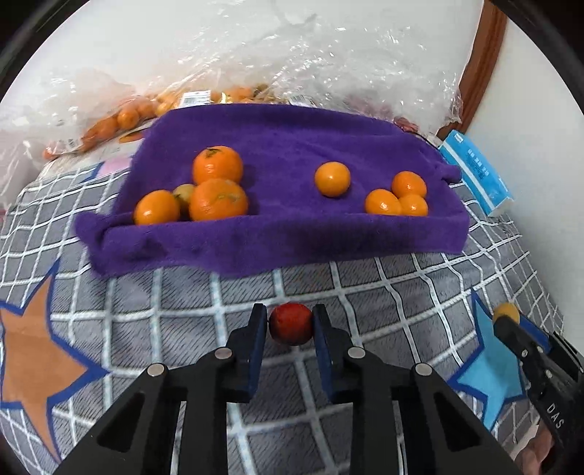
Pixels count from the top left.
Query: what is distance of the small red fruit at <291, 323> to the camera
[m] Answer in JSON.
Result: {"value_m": 0.106}
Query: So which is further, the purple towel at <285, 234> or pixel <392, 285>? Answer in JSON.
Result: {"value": "pixel <392, 285>"}
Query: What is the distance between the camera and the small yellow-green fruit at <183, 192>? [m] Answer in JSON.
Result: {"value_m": 0.152}
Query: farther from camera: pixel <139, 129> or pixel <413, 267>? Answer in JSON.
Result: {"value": "pixel <139, 129>"}
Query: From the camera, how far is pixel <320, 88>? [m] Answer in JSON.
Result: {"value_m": 0.265}
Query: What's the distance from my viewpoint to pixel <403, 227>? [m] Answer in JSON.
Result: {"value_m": 0.159}
